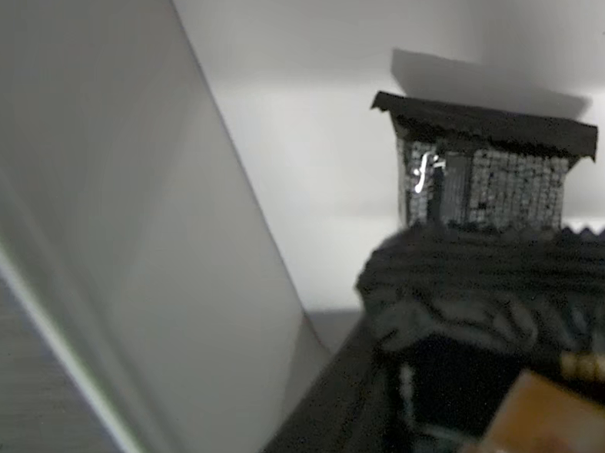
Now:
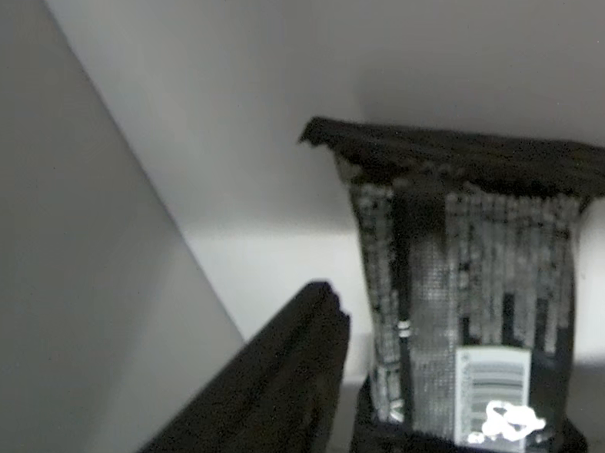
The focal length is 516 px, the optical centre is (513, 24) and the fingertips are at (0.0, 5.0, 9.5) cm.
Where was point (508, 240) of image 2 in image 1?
[516, 186]
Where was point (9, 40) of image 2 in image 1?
[150, 28]
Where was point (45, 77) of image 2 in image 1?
[169, 57]
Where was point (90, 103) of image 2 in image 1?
[194, 78]
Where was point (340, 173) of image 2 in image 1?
[396, 132]
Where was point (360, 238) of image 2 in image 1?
[407, 181]
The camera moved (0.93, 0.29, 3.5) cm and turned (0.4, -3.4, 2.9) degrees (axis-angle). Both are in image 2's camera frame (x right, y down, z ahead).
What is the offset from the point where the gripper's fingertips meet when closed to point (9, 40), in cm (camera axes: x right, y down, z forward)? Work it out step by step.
Match in image 1: (150, 28)
Lens distortion: small
Without the rotation = (150, 28) rotated by (-0.4, 3.4, -2.9) degrees = (195, 48)
Disparity in x = 195 − 9 = 186 px
Pixels from centre = 195 − 513 = -318 px
Depth = (focal length × move right − pixels from centre × move ahead) ÷ disparity = (516 × 0.93 − (-318) × 3.5) ÷ 186 = (479.88 − (-1113)) ÷ 186 = 1592.88 ÷ 186 = 8.6 cm
Right of the camera = (x − centre x) × depth ÷ focal length = (9 − 513) × 8.6 ÷ 516 = -8.4 cm
Down from the camera = (y − centre y) × depth ÷ focal length = (40 − 24) × 8.6 ÷ 516 = 0.3 cm
From the fingertips = (right, down, depth) − fingertips = (-8.4, 0.3, 8.6) − (0.0, 5.0, 9.5) = (-8.4, -4.7, -0.9) cm
Between the fingers? no
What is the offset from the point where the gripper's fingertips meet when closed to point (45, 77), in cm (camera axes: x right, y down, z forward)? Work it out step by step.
Match in image 1: (169, 57)
Lens distortion: small
Without the rotation = (169, 57) rotated by (-0.4, 3.4, -2.9) degrees = (213, 75)
Disparity in x = 213 − 45 = 168 px
Pixels from centre = 213 − 513 = -300 px
Depth = (focal length × move right − pixels from centre × move ahead) ÷ disparity = (516 × 0.93 − (-300) × 3.5) ÷ 168 = (479.88 − (-1050)) ÷ 168 = 1529.88 ÷ 168 = 9.1 cm
Right of the camera = (x − centre x) × depth ÷ focal length = (45 − 513) × 9.1 ÷ 516 = -8.3 cm
Down from the camera = (y − centre y) × depth ÷ focal length = (77 − 24) × 9.1 ÷ 516 = 0.9 cm
From the fingertips = (right, down, depth) − fingertips = (-8.3, 0.9, 9.1) − (0.0, 5.0, 9.5) = (-8.3, -4.1, -0.4) cm
Between the fingers? no
